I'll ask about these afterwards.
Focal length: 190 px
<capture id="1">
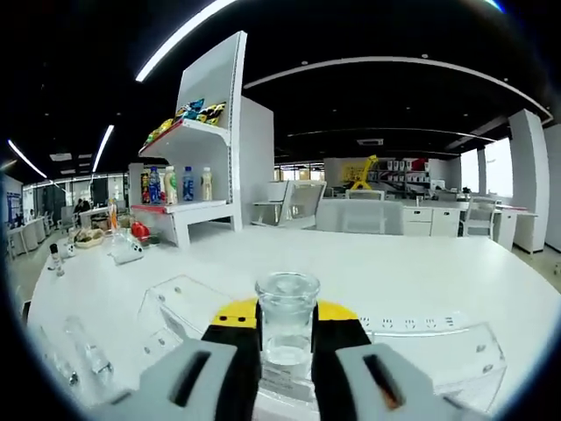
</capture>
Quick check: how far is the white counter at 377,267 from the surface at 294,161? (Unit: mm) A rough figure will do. 5177 millimetres.
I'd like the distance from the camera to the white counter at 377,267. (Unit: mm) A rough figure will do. 466 millimetres.
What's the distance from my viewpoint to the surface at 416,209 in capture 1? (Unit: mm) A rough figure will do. 1731 millimetres.
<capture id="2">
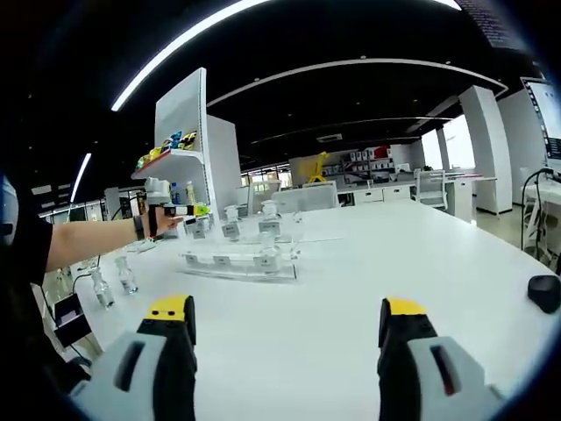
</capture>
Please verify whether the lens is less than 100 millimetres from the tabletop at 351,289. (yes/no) No.
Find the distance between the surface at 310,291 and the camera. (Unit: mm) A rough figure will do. 301 millimetres.
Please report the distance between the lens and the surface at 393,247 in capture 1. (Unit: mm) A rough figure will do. 603 millimetres.
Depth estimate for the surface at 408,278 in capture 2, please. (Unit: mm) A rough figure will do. 260 millimetres.
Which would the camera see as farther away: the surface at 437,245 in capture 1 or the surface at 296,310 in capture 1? The surface at 437,245 in capture 1.
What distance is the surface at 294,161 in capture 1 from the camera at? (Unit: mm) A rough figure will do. 5378 millimetres.
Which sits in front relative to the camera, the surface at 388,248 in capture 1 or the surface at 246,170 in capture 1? The surface at 388,248 in capture 1.
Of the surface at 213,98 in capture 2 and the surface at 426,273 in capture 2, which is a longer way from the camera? The surface at 213,98 in capture 2.
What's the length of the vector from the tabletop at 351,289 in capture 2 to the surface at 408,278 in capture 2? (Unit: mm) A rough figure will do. 109 millimetres.
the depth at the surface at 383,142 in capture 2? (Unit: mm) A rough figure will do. 5437 millimetres.
